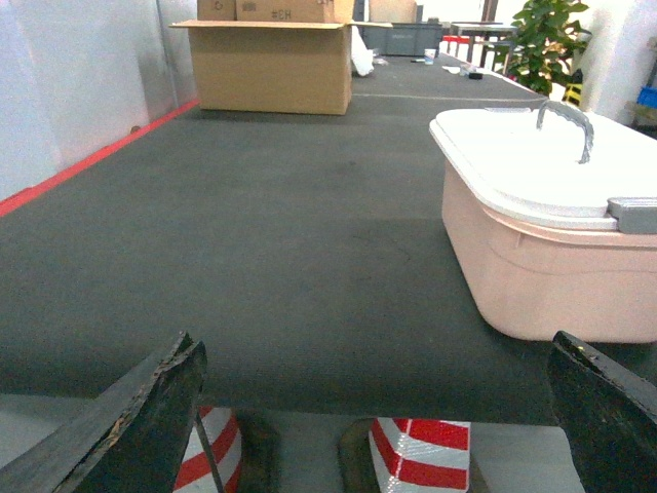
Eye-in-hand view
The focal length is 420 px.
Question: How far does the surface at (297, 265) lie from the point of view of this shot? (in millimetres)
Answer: ~543 millimetres.

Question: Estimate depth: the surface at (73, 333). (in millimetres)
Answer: ~439 millimetres.

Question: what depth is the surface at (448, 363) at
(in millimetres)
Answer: ~409 millimetres.

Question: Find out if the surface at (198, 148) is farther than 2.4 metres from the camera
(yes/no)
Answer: No.

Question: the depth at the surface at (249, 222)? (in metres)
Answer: ~0.649 metres.

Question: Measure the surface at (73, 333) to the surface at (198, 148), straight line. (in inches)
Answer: ~25.1 inches.

